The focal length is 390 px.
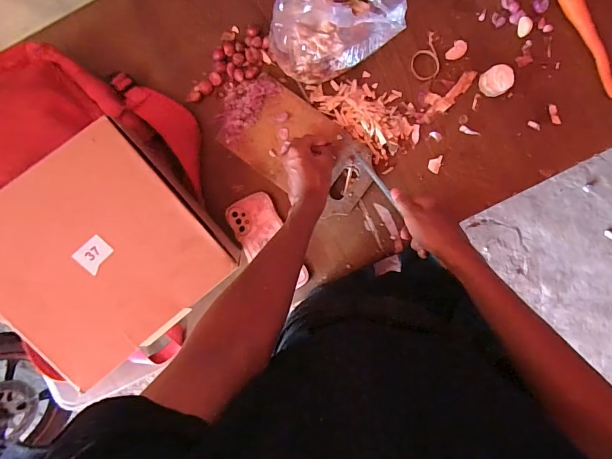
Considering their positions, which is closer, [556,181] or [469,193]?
[469,193]

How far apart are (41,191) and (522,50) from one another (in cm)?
71.1

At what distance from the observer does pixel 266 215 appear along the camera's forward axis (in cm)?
64.4

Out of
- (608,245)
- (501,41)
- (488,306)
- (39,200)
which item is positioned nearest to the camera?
(488,306)

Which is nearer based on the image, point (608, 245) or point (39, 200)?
point (39, 200)

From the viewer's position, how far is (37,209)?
522 mm

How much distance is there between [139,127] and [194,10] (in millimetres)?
224

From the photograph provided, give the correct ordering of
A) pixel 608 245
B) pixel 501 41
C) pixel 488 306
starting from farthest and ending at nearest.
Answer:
pixel 608 245, pixel 501 41, pixel 488 306

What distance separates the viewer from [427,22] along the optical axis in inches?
23.10

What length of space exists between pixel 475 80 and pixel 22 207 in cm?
65.7

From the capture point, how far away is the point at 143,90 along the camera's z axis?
628mm

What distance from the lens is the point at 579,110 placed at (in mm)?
560

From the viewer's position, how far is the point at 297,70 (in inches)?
22.76

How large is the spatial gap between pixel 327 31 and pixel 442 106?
0.697 ft

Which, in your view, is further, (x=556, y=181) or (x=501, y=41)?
(x=556, y=181)

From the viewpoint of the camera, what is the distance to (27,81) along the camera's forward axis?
571 mm

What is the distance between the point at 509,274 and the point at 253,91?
108.4 centimetres

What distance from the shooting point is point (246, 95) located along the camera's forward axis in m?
0.63

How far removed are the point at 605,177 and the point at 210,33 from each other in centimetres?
135.0

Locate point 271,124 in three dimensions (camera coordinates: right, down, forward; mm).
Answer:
(-52, -170, 628)

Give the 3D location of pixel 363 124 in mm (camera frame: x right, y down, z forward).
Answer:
(94, -169, 608)

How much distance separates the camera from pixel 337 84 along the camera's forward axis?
61.9 centimetres

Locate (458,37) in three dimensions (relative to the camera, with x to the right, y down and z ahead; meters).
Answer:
(0.245, -0.307, 0.582)
